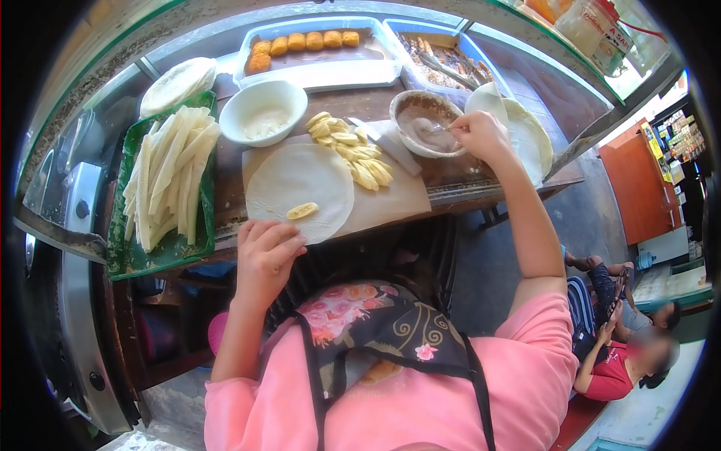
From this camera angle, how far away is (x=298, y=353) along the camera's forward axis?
0.786ft

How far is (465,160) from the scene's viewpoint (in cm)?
43.8

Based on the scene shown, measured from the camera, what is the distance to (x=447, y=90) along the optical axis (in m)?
0.423

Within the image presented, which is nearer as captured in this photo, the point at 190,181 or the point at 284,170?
the point at 190,181

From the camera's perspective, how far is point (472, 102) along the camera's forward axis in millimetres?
364

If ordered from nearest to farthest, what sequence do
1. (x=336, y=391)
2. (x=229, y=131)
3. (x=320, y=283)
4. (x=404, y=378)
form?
(x=336, y=391) → (x=404, y=378) → (x=229, y=131) → (x=320, y=283)

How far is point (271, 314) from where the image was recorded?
1.599 ft

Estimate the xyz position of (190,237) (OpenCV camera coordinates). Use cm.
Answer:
(-27.6, 1.1, 28.2)

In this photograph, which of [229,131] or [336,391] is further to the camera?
[229,131]

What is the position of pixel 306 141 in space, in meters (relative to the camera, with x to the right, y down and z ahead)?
(-0.107, -0.157, 0.376)

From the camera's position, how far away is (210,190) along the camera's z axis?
12.18 inches

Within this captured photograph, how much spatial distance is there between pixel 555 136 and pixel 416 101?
2.255 feet

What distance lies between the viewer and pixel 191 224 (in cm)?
28.2

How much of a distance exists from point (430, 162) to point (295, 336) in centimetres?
36.6

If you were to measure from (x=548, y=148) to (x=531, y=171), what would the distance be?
9.1 cm

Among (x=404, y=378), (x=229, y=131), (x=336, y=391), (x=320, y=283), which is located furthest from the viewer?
(x=320, y=283)

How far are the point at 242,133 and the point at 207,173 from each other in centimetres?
10.3

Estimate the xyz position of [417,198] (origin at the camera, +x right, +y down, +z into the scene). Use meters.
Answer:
(0.084, -0.054, 0.379)

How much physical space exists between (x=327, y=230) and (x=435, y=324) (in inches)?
7.78

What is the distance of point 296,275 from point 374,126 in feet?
1.175

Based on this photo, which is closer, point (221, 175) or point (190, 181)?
point (190, 181)

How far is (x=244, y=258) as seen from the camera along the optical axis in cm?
25.4

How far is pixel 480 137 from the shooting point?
0.285 m
